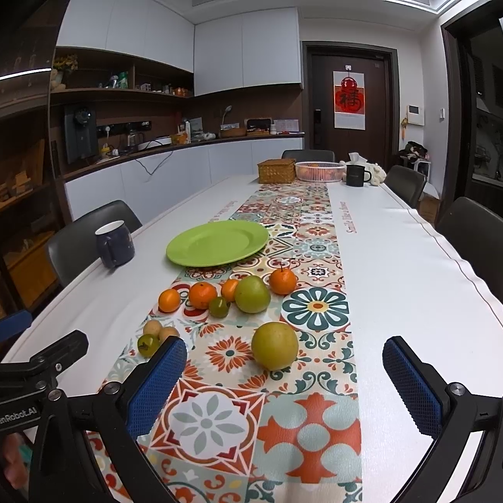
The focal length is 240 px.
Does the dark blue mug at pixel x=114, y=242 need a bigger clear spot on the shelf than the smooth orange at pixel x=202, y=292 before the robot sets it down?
yes
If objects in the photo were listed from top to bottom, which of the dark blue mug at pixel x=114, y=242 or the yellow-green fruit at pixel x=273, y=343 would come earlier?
the dark blue mug
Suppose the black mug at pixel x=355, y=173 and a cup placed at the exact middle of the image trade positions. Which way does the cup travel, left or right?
right
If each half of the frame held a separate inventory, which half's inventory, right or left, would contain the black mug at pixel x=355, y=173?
right
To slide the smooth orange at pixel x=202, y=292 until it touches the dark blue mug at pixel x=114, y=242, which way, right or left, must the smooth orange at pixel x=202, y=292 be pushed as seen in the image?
left
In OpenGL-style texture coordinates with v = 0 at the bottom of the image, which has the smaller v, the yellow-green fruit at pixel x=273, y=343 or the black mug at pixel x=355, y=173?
the yellow-green fruit
